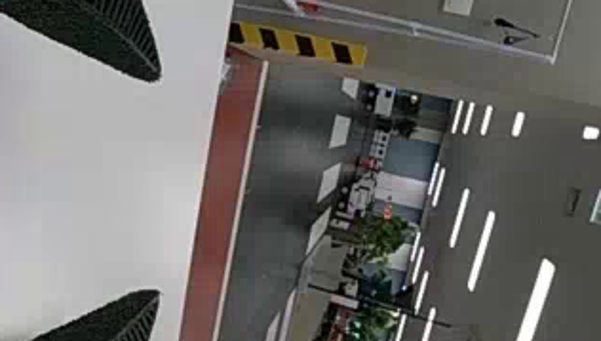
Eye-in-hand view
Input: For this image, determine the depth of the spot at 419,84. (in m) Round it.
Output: 2.3
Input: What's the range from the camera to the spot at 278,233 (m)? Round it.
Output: 4.8
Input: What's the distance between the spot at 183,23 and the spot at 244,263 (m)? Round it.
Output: 3.4
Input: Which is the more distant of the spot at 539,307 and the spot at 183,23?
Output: spot at 539,307
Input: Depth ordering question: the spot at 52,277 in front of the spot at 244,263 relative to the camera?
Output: yes
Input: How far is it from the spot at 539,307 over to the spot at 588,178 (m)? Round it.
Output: 1.3
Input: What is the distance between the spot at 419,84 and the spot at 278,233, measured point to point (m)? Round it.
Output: 2.9
